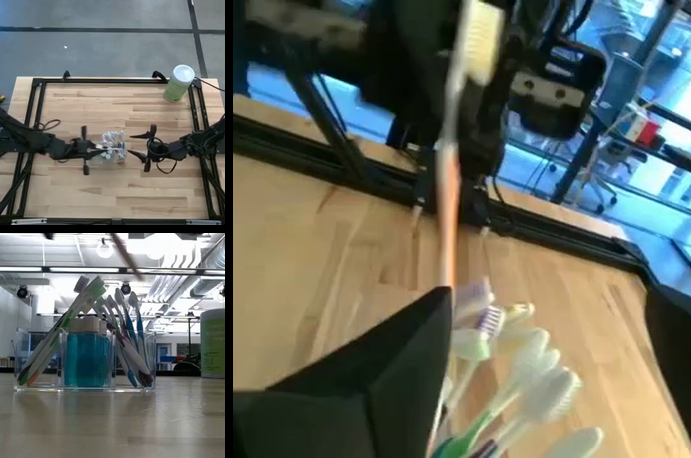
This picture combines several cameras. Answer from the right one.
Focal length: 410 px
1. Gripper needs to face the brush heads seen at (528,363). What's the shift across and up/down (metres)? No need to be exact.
0.00 left and 0.09 down
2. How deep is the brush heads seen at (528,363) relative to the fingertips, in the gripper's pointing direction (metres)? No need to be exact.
0.09
